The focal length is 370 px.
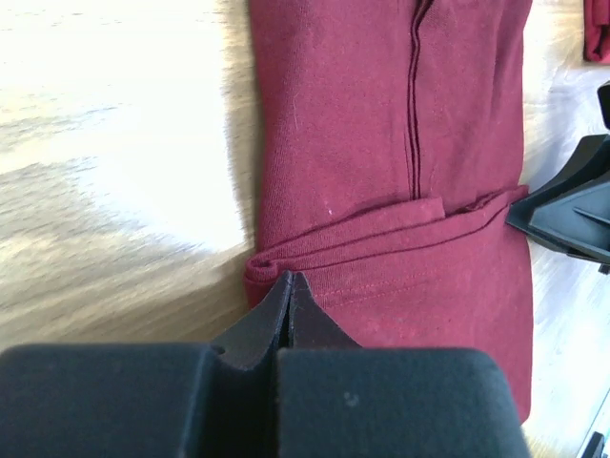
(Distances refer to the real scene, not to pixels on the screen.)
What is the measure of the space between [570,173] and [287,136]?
26.2 centimetres

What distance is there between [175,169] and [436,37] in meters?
0.159

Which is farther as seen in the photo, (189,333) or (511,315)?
(511,315)

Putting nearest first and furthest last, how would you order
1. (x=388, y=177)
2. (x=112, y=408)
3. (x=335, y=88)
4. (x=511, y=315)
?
(x=112, y=408) → (x=335, y=88) → (x=388, y=177) → (x=511, y=315)

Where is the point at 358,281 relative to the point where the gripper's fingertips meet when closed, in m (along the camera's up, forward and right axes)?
(-0.003, 0.020, 0.030)

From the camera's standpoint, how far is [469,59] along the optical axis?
217 millimetres

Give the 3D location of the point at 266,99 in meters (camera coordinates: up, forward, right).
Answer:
(0.051, 0.143, -0.016)

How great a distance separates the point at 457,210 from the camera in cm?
22.7

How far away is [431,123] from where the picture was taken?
20.6 cm

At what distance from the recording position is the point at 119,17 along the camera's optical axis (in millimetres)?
112

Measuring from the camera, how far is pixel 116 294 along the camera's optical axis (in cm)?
11.8

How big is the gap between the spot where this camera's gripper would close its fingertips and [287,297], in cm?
3.5

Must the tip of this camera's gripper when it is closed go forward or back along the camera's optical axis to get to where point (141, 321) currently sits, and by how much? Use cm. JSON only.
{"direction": "back", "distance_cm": 2.6}

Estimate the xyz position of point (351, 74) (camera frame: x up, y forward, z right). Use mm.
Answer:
(69, 162, 19)

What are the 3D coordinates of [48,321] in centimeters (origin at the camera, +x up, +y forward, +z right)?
(-2.5, 10.7, -7.5)

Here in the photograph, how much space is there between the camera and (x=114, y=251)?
0.117m

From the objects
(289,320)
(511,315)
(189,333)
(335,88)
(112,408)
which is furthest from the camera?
(511,315)

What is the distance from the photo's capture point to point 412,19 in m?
0.191

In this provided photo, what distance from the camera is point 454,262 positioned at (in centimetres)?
21.5

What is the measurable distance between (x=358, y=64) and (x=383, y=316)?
0.119 meters

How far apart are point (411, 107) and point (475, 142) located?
0.057 meters

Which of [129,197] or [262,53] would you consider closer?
[129,197]

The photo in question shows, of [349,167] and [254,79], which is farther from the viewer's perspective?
[349,167]

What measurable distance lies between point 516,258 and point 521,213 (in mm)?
37

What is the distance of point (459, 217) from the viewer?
0.709 ft

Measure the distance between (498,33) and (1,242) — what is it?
28.1 centimetres

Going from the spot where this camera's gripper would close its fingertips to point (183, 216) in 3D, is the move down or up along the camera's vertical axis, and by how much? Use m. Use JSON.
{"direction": "up", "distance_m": 0.025}
